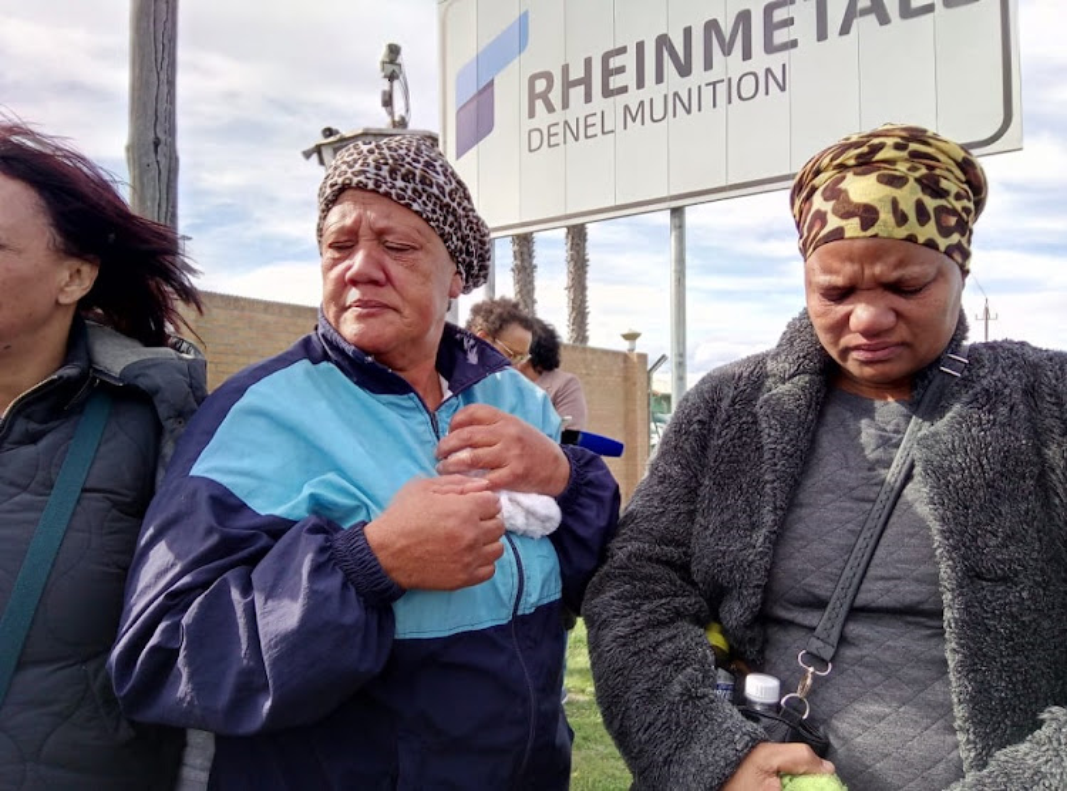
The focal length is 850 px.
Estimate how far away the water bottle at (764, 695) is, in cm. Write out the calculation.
Edge pixels: (763, 673), (763, 713)
True size ≈ 7.0 cm
Size in pixels = 713 - 673 = 40 px
Distance from the camera = focal length × true size / size in pixels = 850 × 7.0 / 40 = 148.8 cm
